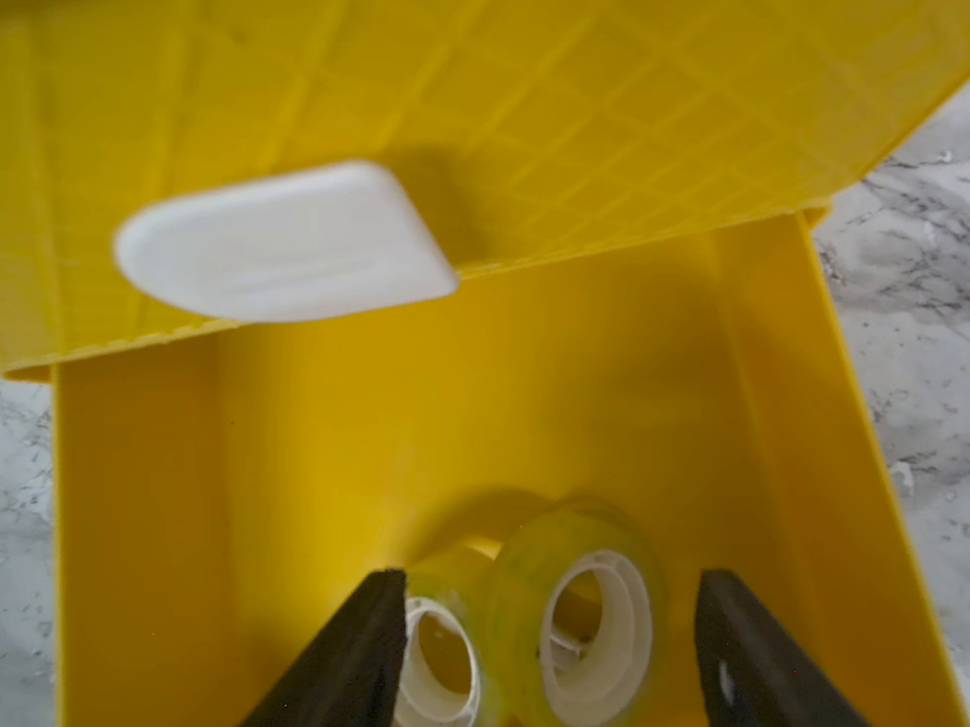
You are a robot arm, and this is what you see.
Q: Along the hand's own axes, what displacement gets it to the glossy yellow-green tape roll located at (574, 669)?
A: 0.9 cm to the right, 4.7 cm down, 1.7 cm forward
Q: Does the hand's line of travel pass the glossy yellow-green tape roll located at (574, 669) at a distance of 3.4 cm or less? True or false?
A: false
